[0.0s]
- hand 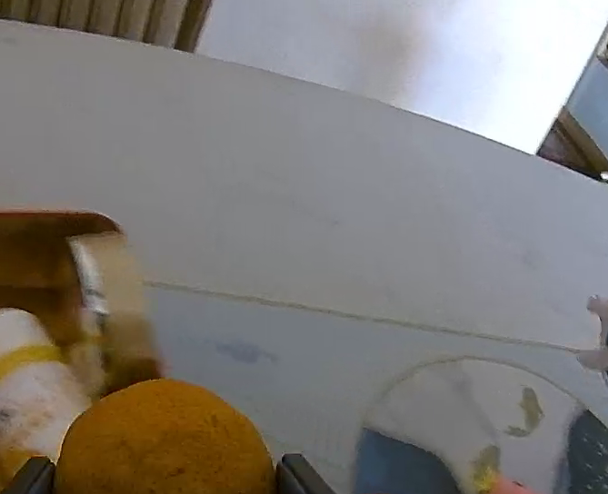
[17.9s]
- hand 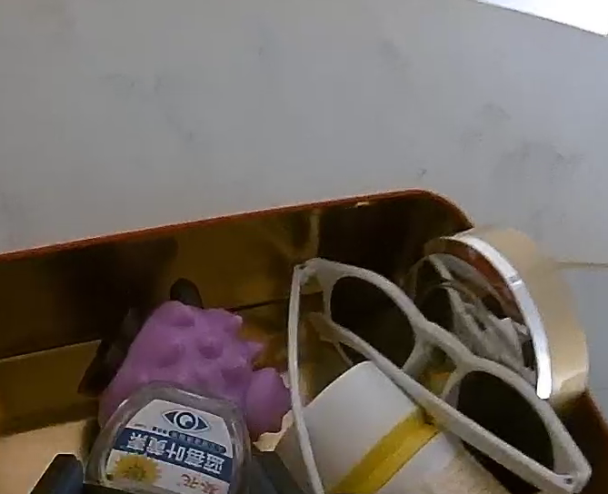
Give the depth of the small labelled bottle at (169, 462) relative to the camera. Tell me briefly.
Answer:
The small labelled bottle at (169, 462) sits about 5.8 inches away.
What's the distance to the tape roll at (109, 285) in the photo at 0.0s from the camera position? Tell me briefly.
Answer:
Roughly 10.1 inches from the viewpoint.
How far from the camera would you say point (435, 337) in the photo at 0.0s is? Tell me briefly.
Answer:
Maybe 17.5 inches.
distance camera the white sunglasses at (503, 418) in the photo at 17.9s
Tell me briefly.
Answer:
It's roughly 7.5 inches from the lens.
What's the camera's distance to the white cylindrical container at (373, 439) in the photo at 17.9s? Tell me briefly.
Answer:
Close to 7.3 inches.
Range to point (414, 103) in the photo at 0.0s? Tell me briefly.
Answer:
Maybe 57.5 inches.
